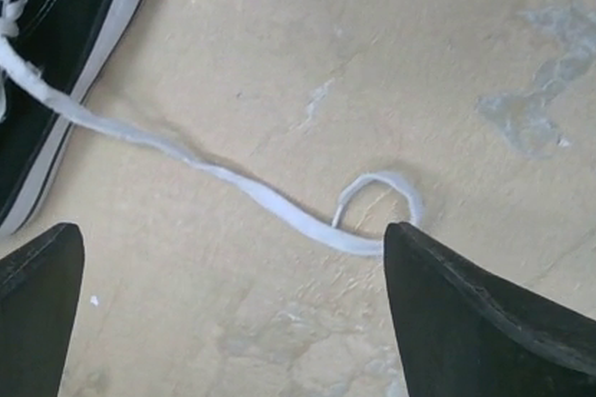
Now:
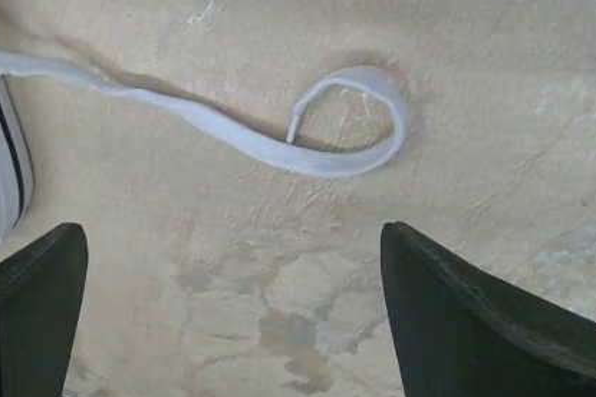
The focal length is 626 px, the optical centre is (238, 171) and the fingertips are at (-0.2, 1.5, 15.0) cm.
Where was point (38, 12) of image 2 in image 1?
[174, 98]
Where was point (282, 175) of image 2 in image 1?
[332, 262]
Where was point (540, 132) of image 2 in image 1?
[540, 259]
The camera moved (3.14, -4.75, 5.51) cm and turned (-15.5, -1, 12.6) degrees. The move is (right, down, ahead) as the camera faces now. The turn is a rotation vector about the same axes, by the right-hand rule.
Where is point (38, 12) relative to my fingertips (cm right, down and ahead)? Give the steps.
Match in image 1: (174, 98)
Lens distortion: small
Without the rotation = (174, 98) rotated by (15.5, 1, -12.6) degrees = (146, -66)
Shift in x = 146 - 38 = 108 px
Pixels from centre = 146 - 238 = -92 px
Depth = (focal length * move right - pixels from centre * move ahead) / shift = (626 * 3.14 - (-92) * 5.51) / 108 = (1965.64 - (-506.92)) / 108 = 2472.56 / 108 = 22.9 cm
Right of the camera = (x - centre x) * depth / focal length = (38 - 238) * 22.9 / 626 = -7.3 cm
Down from the camera = (y - centre y) * depth / focal length = (12 - 171) * 22.9 / 626 = -5.8 cm
Offset = (right, down, depth) - fingertips = (-7.3, -5.8, 22.9) - (-0.2, 1.5, 15.0) = (-7.1, -7.3, 7.9) cm
Would the fingertips close on that exact spot? no
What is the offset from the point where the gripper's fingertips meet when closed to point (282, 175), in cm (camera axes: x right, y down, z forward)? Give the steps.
Match in image 1: (332, 262)
Lens distortion: small
Without the rotation = (332, 262) rotated by (15.5, 1, -12.6) degrees = (342, 69)
Shift in y = 69 - 175 = -106 px
Pixels from centre = 69 - 171 = -102 px
Depth = (focal length * move down - pixels from centre * move ahead) / shift = (626 * (-4.75) - (-102) * 5.51) / (-106) = (-2973.5 - (-562.02)) / (-106) = -2411.48 / (-106) = 22.7 cm
Right of the camera = (x - centre x) * depth / focal length = (282 - 238) * 22.7 / 626 = 1.6 cm
Down from the camera = (y - centre y) * depth / focal length = (175 - 171) * 22.7 / 626 = 0.1 cm
Offset = (right, down, depth) - fingertips = (1.6, 0.1, 22.7) - (-0.2, 1.5, 15.0) = (1.8, -1.4, 7.7) cm
Would the fingertips close on that exact spot? no
